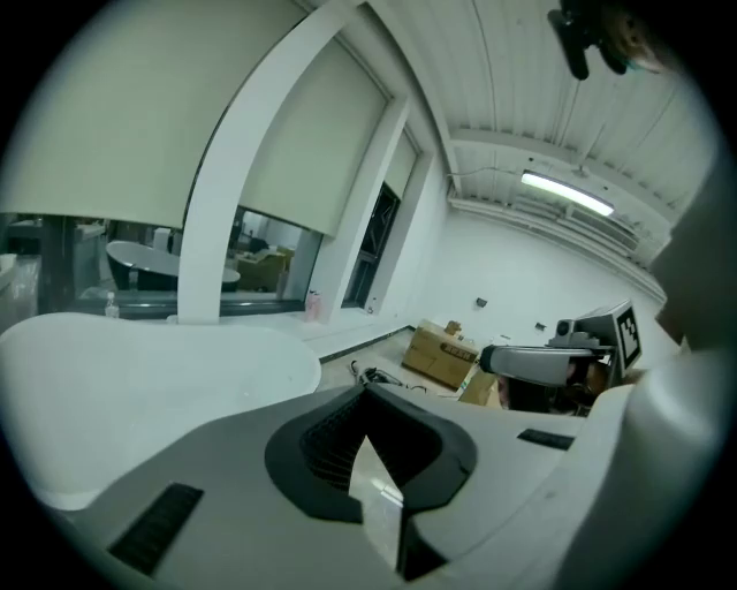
Operator: What's farther from the viewpoint: the point at (257,266) or the point at (434,295)?
Robot: The point at (434,295), it's more distant.
Operator: Estimate depth: the point at (449,180). Round it.
Robot: Roughly 242 cm from the viewpoint.
Operator: Is it the case that the point at (294,221) lies farther from the camera than the point at (516,289)? Answer yes or no.
Robot: no
Operator: The point at (416,246) or the point at (351,153): which one is farther away from the camera?
Robot: The point at (416,246) is the farther one.
Operator: I need the actual distance from the point at (257,266) to the point at (516,289), not the on-screen one. Round it.
Robot: Roughly 370 cm in a straight line.
